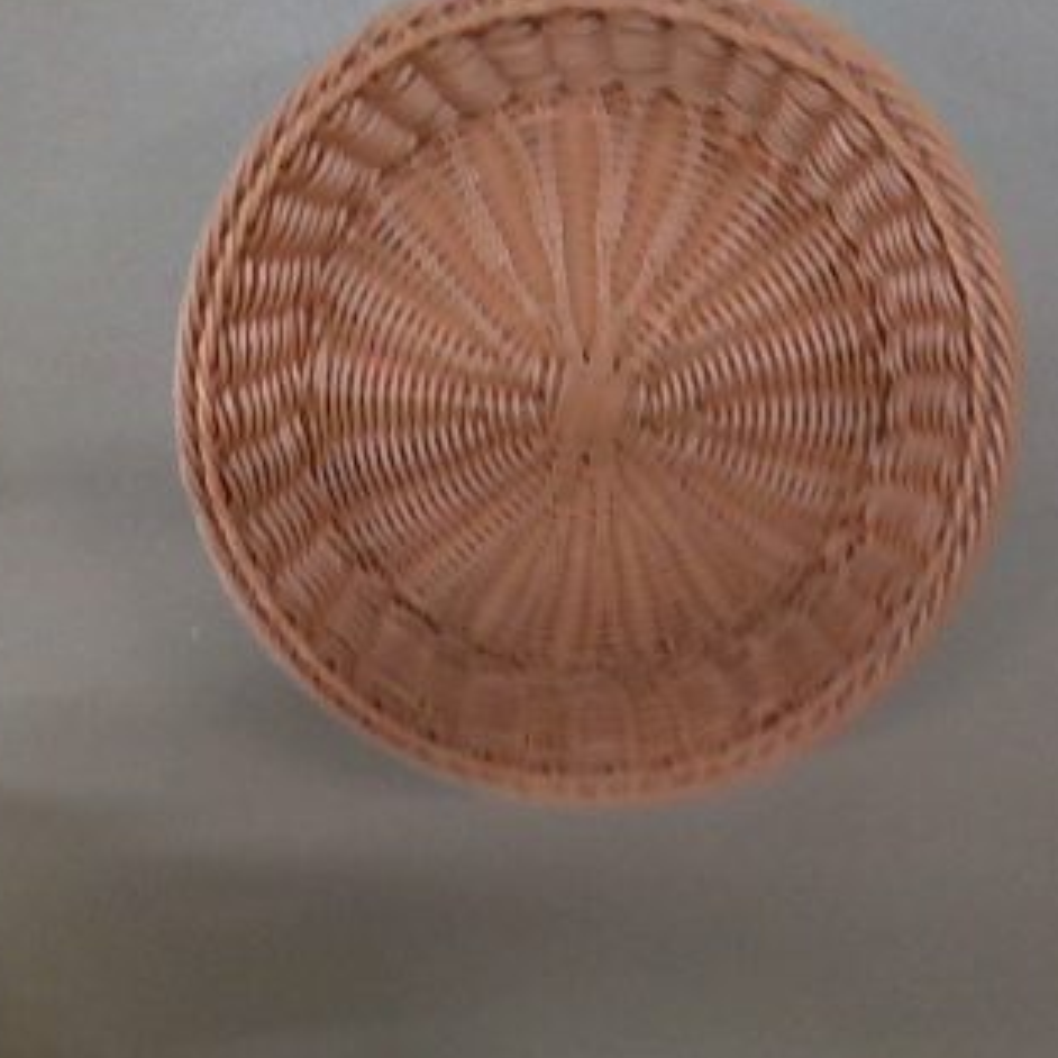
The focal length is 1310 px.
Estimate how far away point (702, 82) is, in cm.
44.0
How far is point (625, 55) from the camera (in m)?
0.433
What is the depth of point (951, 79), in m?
0.463
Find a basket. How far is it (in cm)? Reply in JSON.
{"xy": [598, 341], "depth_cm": 48.7}
